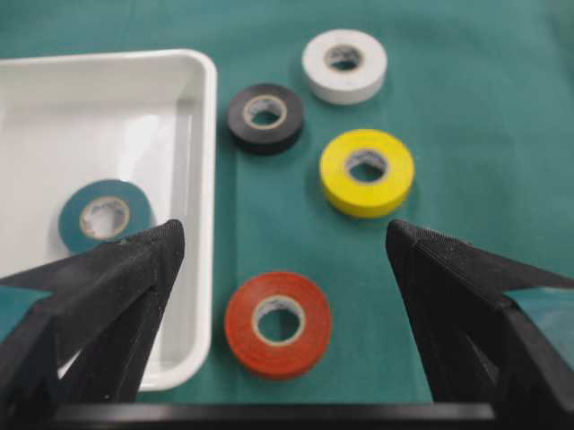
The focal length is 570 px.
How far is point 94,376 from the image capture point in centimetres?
12.7

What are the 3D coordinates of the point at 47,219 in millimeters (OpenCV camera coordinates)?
(-193, 7, 466)

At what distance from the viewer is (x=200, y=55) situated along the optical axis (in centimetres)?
49.8

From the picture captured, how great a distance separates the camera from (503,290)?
0.340 feet

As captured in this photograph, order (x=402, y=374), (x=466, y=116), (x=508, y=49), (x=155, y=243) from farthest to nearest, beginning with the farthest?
(x=508, y=49) > (x=466, y=116) > (x=402, y=374) > (x=155, y=243)

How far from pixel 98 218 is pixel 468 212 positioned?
298 mm

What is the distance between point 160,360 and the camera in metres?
0.407

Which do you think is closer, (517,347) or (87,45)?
(517,347)

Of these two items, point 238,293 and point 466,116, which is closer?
point 238,293

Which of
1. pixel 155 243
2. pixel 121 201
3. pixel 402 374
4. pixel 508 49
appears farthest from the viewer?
pixel 508 49

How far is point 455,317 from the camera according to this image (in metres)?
0.117

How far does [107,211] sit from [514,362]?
1.350ft

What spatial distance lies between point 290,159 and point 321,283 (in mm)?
120

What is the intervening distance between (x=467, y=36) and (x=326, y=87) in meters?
0.162

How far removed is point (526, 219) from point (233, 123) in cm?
25.3

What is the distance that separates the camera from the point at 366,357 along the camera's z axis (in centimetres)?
40.2

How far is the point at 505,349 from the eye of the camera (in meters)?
0.094

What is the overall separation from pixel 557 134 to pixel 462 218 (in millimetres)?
125

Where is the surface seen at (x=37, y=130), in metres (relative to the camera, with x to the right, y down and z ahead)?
(-0.223, -0.073, 0.515)

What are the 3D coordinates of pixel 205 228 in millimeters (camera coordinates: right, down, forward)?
(-57, 13, 415)

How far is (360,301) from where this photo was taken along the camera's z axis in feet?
1.392

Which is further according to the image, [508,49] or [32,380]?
[508,49]

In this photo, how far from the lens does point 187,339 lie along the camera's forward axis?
0.409m
